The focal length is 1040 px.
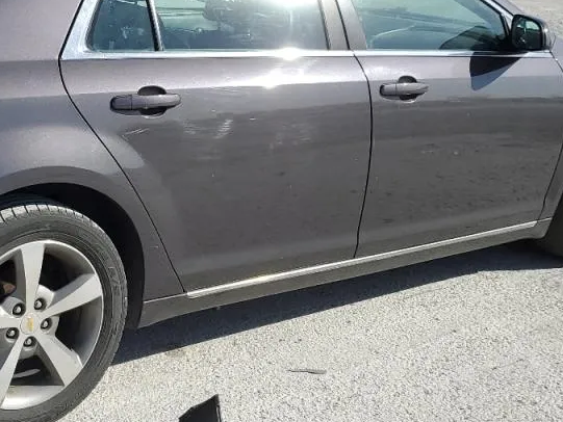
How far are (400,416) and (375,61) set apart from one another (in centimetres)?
131

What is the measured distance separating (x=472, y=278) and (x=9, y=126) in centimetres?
271

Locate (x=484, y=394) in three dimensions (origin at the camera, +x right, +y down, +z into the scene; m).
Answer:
(0.70, 0.64, 3.82)

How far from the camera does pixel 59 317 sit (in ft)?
10.8

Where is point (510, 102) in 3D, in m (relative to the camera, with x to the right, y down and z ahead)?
(0.94, -0.46, 4.47)

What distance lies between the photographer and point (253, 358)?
12.9ft

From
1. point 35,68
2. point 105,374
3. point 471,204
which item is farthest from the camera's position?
point 471,204

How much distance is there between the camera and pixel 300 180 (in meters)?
3.76

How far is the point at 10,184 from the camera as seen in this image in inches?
117

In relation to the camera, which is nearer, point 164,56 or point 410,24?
point 164,56

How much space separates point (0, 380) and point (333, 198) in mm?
1429

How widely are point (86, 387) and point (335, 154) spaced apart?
1.24 meters

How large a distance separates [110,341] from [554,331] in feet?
6.47

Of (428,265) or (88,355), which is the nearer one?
(88,355)

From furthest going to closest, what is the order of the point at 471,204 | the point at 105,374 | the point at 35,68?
the point at 471,204, the point at 105,374, the point at 35,68

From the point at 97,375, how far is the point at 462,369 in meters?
1.42

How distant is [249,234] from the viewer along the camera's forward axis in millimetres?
3686

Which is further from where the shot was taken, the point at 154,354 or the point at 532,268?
the point at 532,268

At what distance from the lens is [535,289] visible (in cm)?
491

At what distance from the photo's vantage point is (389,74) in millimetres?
4013

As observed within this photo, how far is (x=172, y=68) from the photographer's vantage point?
341 cm

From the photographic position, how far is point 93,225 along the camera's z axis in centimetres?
320

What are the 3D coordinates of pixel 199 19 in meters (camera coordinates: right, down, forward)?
(-0.29, -0.67, 3.59)
